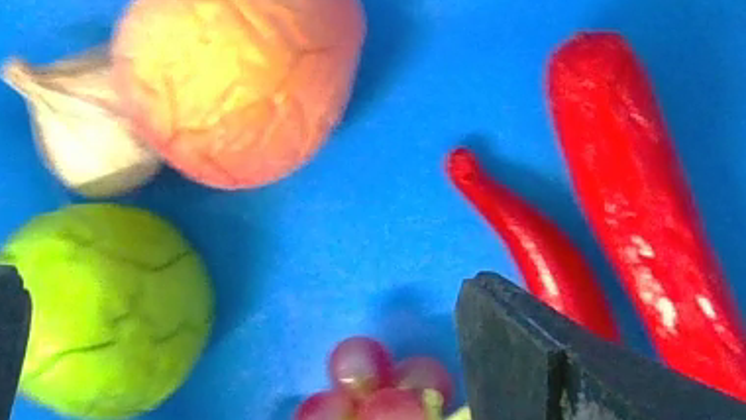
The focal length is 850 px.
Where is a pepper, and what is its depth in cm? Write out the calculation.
Position in the image: (603, 105)
Opposite edges: (612, 265), (701, 224)
Size in the image = √((701 - 612)² + (265 - 224)²) = 98 px
Actual size ≈ 2.2 cm
Distance = focal length × actual size / size in the image = 850 × 2.2 / 98 = 19.1 cm
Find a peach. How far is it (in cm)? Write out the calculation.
Position in the image: (238, 32)
Opposite edges: (112, 38), (349, 97)
Size in the image = √((349 - 112)² + (97 - 38)²) = 244 px
Actual size ≈ 6.4 cm
Distance = focal length × actual size / size in the image = 850 × 6.4 / 244 = 22.3 cm
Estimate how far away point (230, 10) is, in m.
0.21
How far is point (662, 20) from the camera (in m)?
0.22
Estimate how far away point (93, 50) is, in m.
0.26
